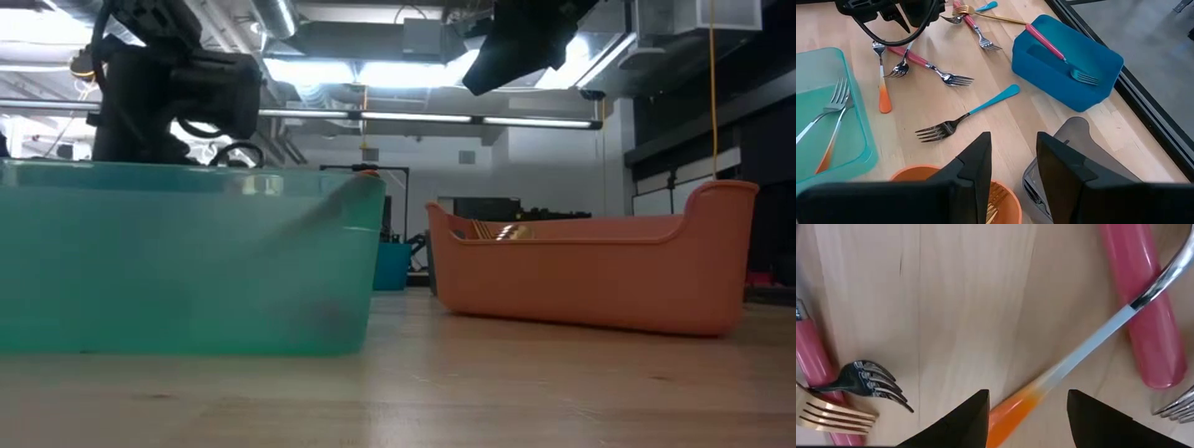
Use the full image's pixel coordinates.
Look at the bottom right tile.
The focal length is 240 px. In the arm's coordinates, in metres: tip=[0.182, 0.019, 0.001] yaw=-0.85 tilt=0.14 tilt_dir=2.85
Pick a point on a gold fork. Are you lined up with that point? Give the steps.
Gold fork: at (821, 411)
Where the gripper would land: (1028, 386)
Gap right in the picture ≈ -0.114 m
Gap up in the picture ≈ -0.018 m
Picture right, in the arm's axes = (cos(yaw), sin(yaw)) = (cos(-0.85), sin(-0.85)) = (0.660, -0.751)
Picture up, in the arm's axes = (-sin(yaw), cos(yaw)) = (0.751, 0.660)
Move = gap right * picture right + gap up * picture up = -0.114 * (0.660, -0.751) + (-0.018) * (0.751, 0.660) = (-0.089, 0.074) m
Target = tip + move = (0.182, 0.019) + (-0.089, 0.074) = (0.093, 0.093) m
Length of the move = sqrt((-0.089)^2 + 0.074^2) = 0.116 m
Lined up (within 0.02 m)? 0.116 >= 0.02, so no
